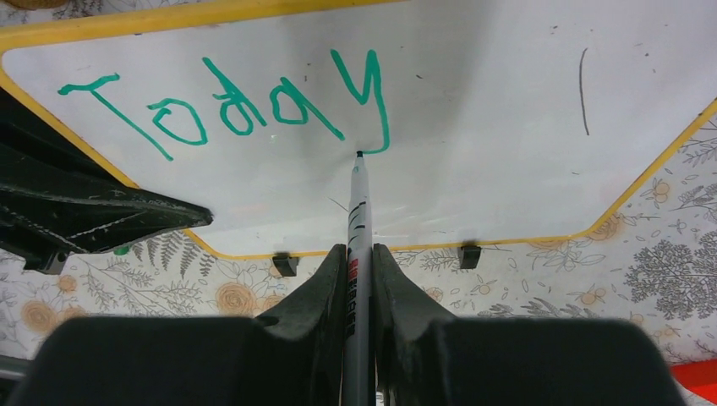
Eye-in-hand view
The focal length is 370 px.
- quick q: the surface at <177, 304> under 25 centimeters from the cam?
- no
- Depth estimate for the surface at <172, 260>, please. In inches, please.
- roughly 13.5 inches
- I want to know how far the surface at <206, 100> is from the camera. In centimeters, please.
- roughly 15.1 centimeters
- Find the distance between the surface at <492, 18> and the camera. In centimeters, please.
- roughly 12.0 centimeters
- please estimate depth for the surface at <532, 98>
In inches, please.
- roughly 5.9 inches
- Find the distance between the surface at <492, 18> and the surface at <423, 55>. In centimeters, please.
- roughly 2.5 centimeters
